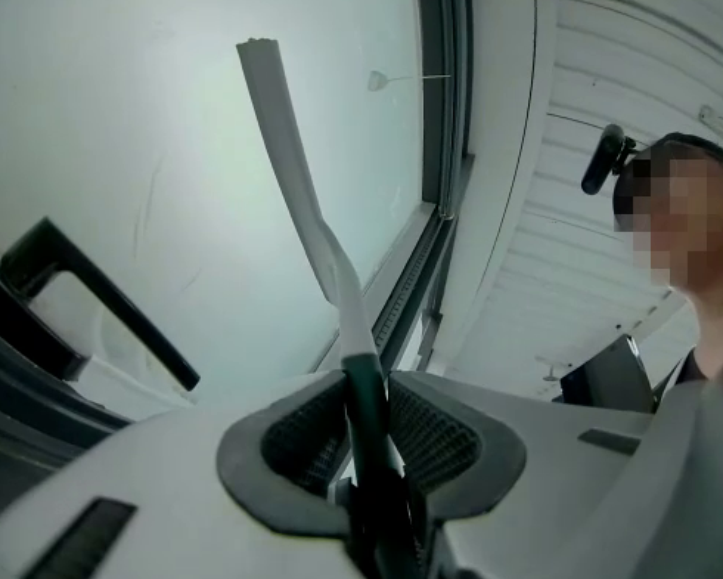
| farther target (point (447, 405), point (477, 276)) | point (477, 276) |
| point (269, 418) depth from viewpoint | 0.07 m |
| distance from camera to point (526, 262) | 1.67 m |
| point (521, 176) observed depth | 1.08 m |
